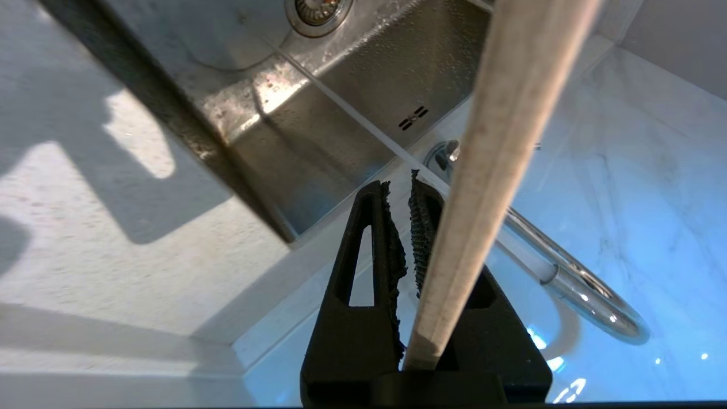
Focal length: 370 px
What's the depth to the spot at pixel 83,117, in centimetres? 20.4 centimetres
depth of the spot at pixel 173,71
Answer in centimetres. 43.7 centimetres
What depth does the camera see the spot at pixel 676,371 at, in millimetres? 452 millimetres
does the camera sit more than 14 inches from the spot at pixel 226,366 yep
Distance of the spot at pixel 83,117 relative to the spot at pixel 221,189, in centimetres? 11.9 centimetres
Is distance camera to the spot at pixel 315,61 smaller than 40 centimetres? nope
